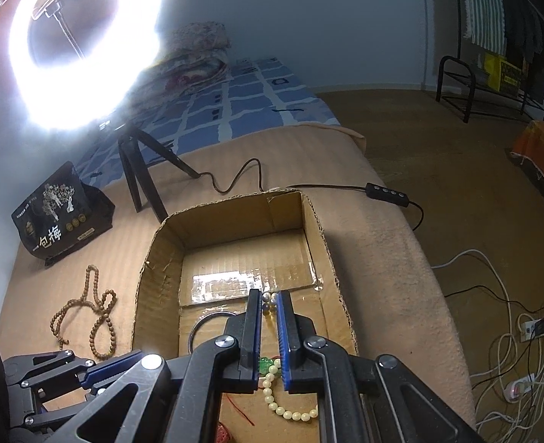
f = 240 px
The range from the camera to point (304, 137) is 437 millimetres.
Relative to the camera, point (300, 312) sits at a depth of 218 millimetres.
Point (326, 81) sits 1406 millimetres from the camera.
